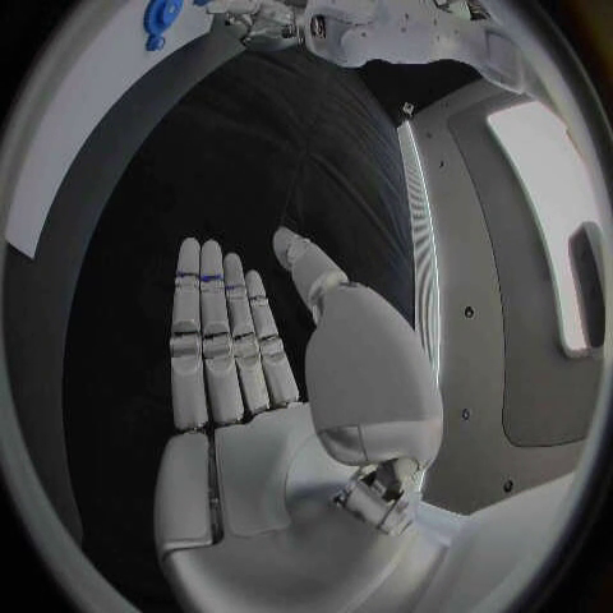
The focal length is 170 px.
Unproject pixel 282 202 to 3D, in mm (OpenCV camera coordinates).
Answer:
(-75, -339, 653)

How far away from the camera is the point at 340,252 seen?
0.805 m

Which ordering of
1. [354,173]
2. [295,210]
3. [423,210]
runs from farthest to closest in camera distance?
[423,210] > [354,173] > [295,210]

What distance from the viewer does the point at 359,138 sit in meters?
1.046

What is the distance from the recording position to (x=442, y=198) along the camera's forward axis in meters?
1.226

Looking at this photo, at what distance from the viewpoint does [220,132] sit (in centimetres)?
50.2

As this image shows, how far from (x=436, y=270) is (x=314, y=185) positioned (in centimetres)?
121.2

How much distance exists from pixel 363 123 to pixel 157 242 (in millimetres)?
1666

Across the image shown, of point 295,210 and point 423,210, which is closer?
point 295,210

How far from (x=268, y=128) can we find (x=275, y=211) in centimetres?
36.4

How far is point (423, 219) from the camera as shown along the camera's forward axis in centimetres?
132.2

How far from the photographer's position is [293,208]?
0.679 m

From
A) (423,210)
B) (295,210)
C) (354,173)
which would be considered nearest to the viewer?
(295,210)

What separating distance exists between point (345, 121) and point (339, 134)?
21.3 cm

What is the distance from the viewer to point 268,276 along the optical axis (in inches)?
23.64

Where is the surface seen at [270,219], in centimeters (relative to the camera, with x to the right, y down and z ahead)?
(-11.9, -26.6, 61.9)

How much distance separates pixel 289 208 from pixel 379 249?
62.7 cm

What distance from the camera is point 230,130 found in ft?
1.726

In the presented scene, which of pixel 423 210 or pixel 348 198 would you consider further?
pixel 423 210

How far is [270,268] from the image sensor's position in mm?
605

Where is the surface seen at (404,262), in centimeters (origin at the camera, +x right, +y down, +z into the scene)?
(77.2, -26.8, 115.5)

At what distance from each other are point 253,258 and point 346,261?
0.462m
